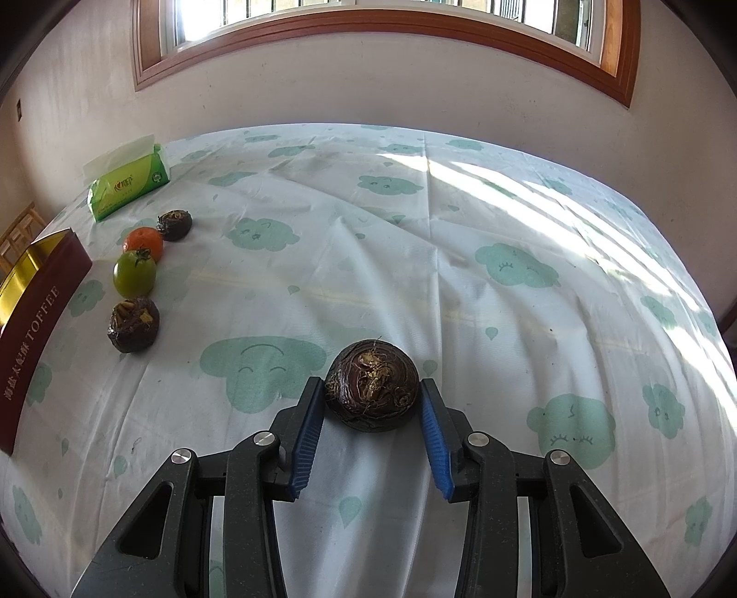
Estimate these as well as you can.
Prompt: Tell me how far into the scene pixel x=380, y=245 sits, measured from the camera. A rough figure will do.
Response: It's roughly 8 inches from the lens.

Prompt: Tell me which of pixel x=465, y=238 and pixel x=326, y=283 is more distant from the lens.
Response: Pixel x=465, y=238 lies farther out.

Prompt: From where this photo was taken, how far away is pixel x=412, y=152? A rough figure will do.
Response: 13 inches, roughly.

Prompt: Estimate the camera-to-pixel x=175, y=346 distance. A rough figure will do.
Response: It's 5 inches away.

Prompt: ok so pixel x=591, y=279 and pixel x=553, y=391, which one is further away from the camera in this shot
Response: I'd go with pixel x=591, y=279.

